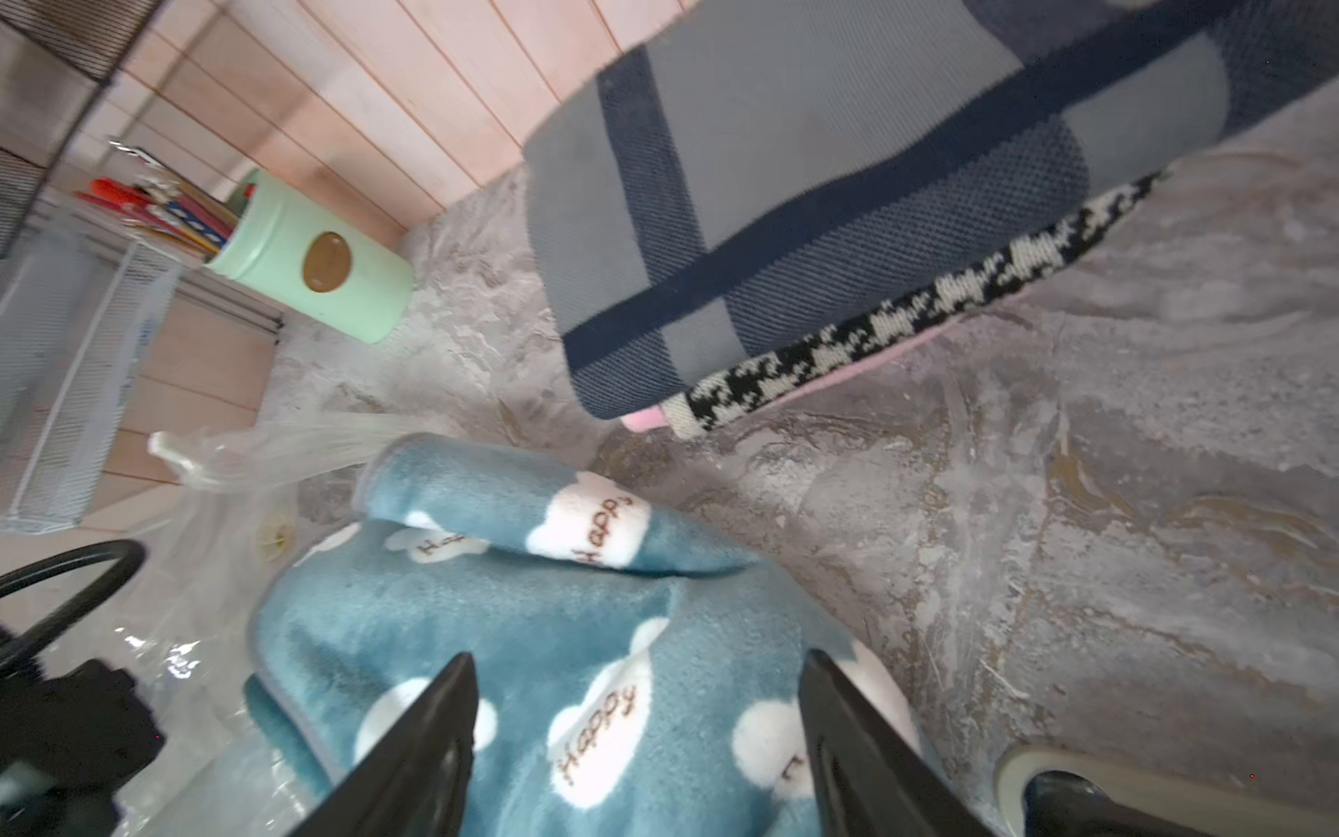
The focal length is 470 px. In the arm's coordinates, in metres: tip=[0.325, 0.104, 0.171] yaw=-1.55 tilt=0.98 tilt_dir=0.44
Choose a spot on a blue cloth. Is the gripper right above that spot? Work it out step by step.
Blue cloth: pixel (639, 635)
Going straight down, the gripper lands at: (777, 657)
Error right in the picture ≈ -0.059 m
Error up in the picture ≈ 0.005 m
Picture right, in the arm's axes = (cos(yaw), sin(yaw)) = (cos(-1.55), sin(-1.55)) = (0.021, -1.000)
Picture up, in the arm's axes = (-sin(yaw), cos(yaw)) = (1.000, 0.021)
Move = error right × picture right + error up × picture up = -0.059 × (0.021, -1.000) + 0.005 × (1.000, 0.021) = (0.004, 0.059) m
Goal = tip + move = (0.325, 0.104) + (0.004, 0.059) = (0.329, 0.163) m
Distance to move = √(0.004² + 0.059²) = 0.059 m
Lined up (within 0.02 m)? 0.059 ≥ 0.02, so no
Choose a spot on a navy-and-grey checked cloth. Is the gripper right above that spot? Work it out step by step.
Navy-and-grey checked cloth: pixel (811, 152)
Going straight down, the gripper lands at: (777, 657)
Error right in the picture ≈ 0.040 m
Error up in the picture ≈ 0.183 m
Picture right, in the arm's axes = (cos(yaw), sin(yaw)) = (cos(-1.55), sin(-1.55)) = (0.021, -1.000)
Picture up, in the arm's axes = (-sin(yaw), cos(yaw)) = (1.000, 0.021)
Move = error right × picture right + error up × picture up = 0.040 × (0.021, -1.000) + 0.183 × (1.000, 0.021) = (0.184, -0.036) m
Goal = tip + move = (0.325, 0.104) + (0.184, -0.036) = (0.509, 0.068) m
Distance to move = √(0.184² + (-0.036)²) = 0.187 m
Lined up (within 0.02 m)? 0.187 ≥ 0.02, so no
